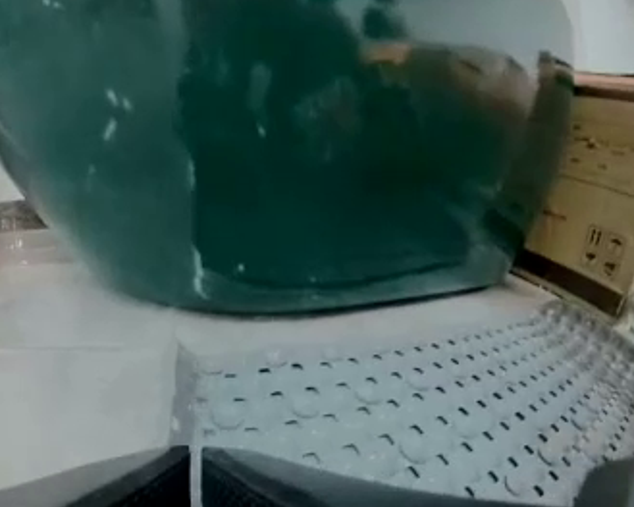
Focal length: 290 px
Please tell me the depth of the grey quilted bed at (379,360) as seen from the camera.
This image doesn't seem to have a grey quilted bed in it.
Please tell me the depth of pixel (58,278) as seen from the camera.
Close to 12.5 inches.
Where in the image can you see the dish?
I can't spot any dish.
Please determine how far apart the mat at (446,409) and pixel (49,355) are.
Around 13.6 inches, point to point.
